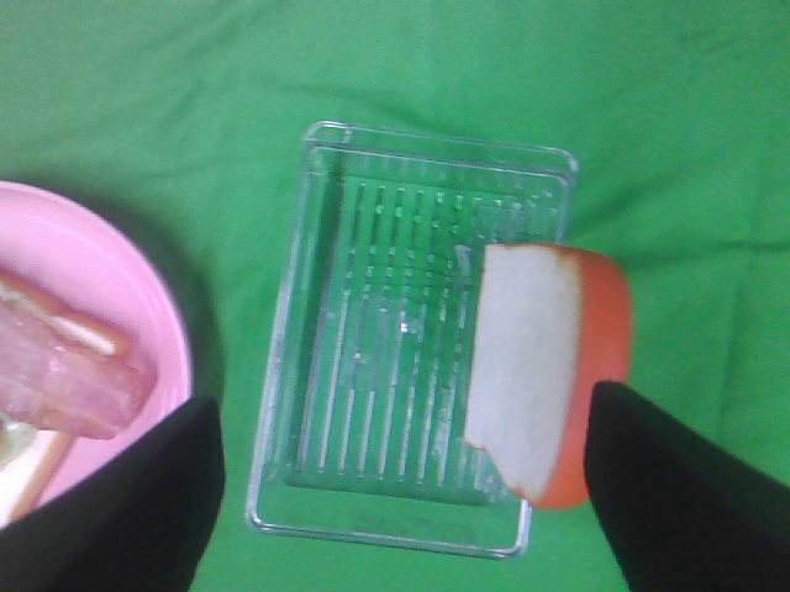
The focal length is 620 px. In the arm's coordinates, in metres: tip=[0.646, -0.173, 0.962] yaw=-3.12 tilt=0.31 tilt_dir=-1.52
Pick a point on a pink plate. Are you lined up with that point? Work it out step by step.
Pink plate: pixel (58, 246)
Spot straight below the gripper: (389, 305)
Offset right in the image ≈ -0.178 m
Offset up in the image ≈ 0.033 m
Image right, in the arm's axes = (cos(yaw), sin(yaw)) = (cos(-3.12), sin(-3.12)) = (-1.000, -0.022)
Image up, in the arm's axes = (-sin(yaw), cos(yaw)) = (0.022, -1.000)
Move = offset right × image right + offset up × image up = -0.178 × (-1.000, -0.022) + 0.033 × (0.022, -1.000) = (0.179, -0.029) m
New position = tip + move = (0.646, -0.173) + (0.179, -0.029) = (0.825, -0.202) m
Distance to move = √(0.179² + (-0.029)²) = 0.181 m
Lined up (within 0.02 m)? 0.181 ≥ 0.02, so no
